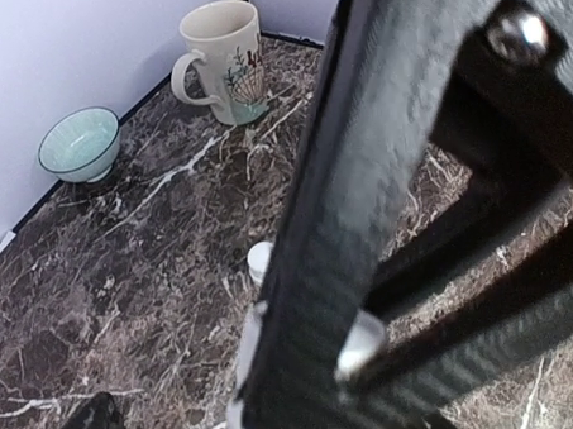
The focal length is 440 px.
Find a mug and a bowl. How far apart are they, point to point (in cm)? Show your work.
Mug: at (228, 67), depth ≈ 47.9 cm
Bowl: at (87, 137), depth ≈ 55.2 cm
Gap in the image plane ≈ 20.3 cm
Depth gap = 55.2 − 47.9 = 7.3 cm
Distance = √(gap in the image plane² + depth gap²) = √(20.3² + 7.3²) = 21.6 cm
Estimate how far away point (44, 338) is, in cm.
40.8
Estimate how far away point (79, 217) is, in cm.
50.7
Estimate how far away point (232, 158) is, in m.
0.522
